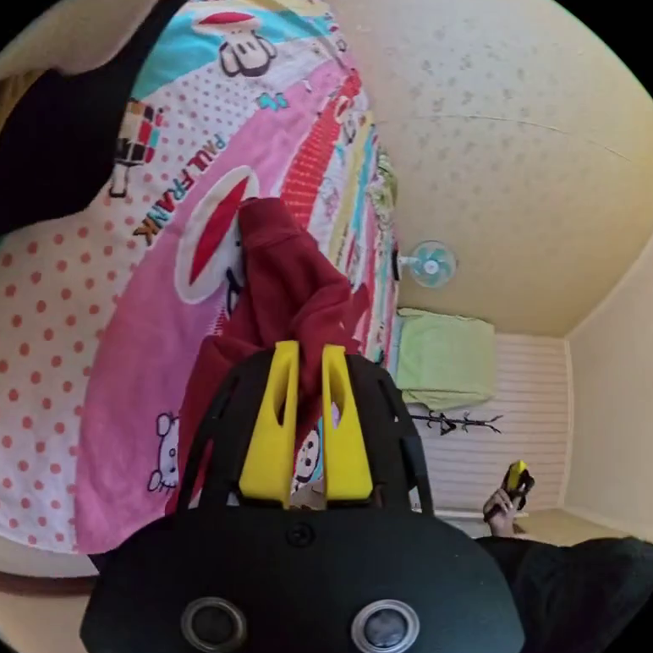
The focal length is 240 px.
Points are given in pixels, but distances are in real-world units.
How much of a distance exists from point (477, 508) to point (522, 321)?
2227 millimetres

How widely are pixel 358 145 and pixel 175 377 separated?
953 millimetres

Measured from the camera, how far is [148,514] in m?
0.136

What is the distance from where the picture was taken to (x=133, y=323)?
0.153 metres

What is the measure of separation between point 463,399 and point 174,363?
2.744 meters

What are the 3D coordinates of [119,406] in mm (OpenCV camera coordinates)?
(-162, 59, 136)

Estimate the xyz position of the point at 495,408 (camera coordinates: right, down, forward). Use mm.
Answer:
(2016, 906, 2316)

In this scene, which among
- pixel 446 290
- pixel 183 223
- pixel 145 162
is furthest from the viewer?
pixel 446 290

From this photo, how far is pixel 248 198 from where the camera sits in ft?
0.915

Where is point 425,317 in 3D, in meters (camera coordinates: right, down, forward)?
(1.115, -0.114, 2.561)

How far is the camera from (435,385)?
2296 millimetres

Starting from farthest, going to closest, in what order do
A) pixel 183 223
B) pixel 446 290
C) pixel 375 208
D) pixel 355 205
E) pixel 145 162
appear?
pixel 446 290, pixel 375 208, pixel 355 205, pixel 183 223, pixel 145 162

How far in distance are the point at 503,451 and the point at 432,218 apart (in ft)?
8.651

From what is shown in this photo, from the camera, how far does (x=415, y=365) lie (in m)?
2.381

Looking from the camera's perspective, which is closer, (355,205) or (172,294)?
(172,294)

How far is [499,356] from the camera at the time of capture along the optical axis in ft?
8.243

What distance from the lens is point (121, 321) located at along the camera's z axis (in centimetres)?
14.3

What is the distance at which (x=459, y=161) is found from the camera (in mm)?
1121

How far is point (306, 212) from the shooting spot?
42.2 cm

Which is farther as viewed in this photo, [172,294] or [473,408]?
[473,408]

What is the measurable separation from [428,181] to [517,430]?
2836 mm

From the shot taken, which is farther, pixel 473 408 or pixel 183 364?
pixel 473 408

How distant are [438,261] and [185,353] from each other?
1703mm
